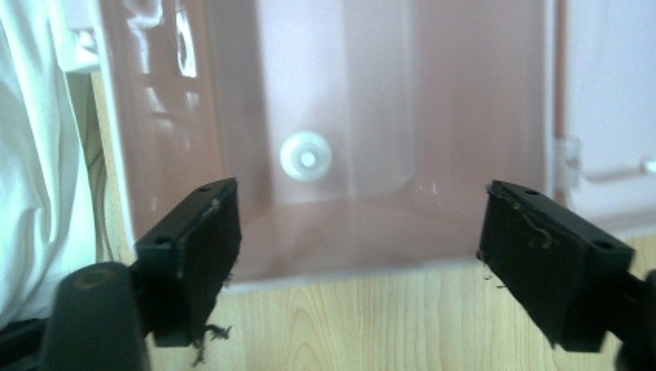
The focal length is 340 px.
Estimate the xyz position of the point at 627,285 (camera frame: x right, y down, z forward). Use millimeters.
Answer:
(59, 19, 66)

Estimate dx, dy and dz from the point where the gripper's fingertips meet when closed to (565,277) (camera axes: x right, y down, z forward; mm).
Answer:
(41, 11, -42)

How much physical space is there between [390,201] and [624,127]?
0.491ft

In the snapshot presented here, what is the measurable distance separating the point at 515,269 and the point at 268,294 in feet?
0.664

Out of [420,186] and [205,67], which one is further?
[420,186]

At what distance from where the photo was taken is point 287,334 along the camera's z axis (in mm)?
261

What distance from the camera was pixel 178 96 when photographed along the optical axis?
21.5 cm

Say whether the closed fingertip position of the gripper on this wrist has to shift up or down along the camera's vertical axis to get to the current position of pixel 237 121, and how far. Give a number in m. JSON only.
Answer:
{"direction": "up", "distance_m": 0.054}

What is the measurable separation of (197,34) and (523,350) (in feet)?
1.173

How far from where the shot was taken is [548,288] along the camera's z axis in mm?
75

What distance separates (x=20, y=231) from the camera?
239mm

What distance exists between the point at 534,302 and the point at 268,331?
220 mm

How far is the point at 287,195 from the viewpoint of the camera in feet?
0.813

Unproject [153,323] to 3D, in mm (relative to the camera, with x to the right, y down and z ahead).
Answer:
(-36, 29, 69)

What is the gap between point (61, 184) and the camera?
0.250m

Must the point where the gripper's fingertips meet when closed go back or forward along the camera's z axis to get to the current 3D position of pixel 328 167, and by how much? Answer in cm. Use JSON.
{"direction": "forward", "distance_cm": 13.6}

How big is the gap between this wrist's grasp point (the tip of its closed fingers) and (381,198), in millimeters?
146

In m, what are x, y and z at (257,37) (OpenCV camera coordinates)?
(-0.047, -0.102, 0.230)

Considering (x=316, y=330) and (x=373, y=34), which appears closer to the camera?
(x=373, y=34)

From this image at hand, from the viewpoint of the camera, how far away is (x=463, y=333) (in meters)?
0.277

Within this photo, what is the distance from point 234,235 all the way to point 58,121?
231 mm

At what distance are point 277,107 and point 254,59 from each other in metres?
0.036

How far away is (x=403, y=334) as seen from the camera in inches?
10.69

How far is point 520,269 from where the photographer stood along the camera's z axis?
84mm
